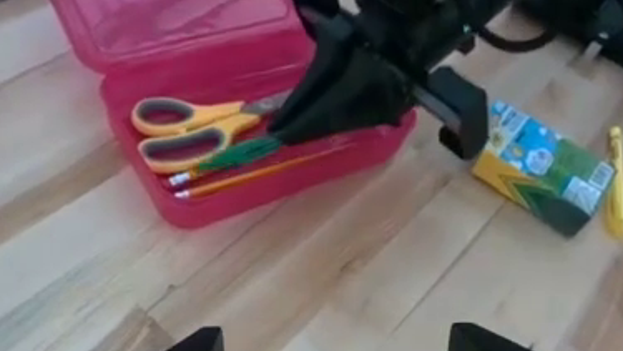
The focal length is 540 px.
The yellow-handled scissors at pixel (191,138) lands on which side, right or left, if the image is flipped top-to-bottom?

left

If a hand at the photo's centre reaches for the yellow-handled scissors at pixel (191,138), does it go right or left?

left

